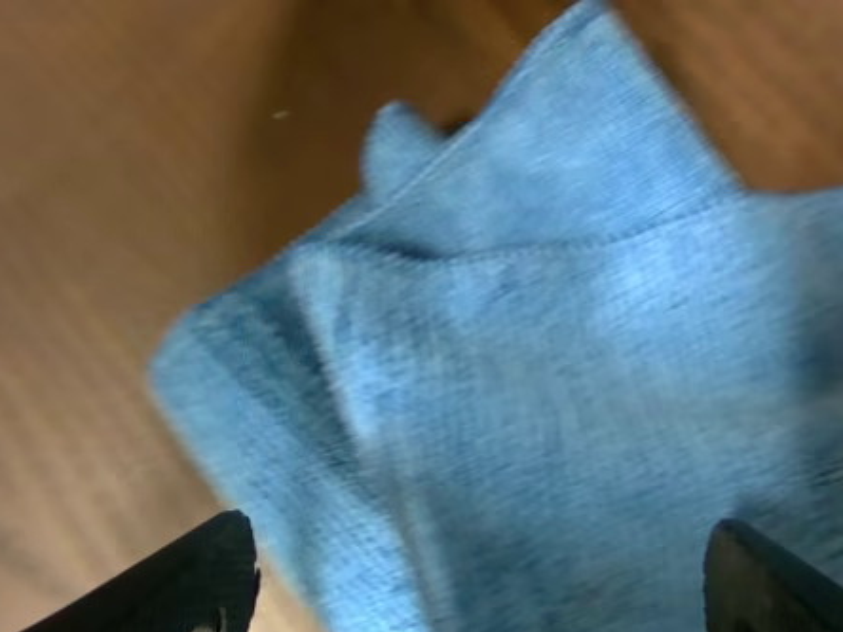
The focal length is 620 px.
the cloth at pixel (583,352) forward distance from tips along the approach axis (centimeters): 3.9
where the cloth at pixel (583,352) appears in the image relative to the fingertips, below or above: above
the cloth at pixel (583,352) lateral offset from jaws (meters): 0.022 to the right
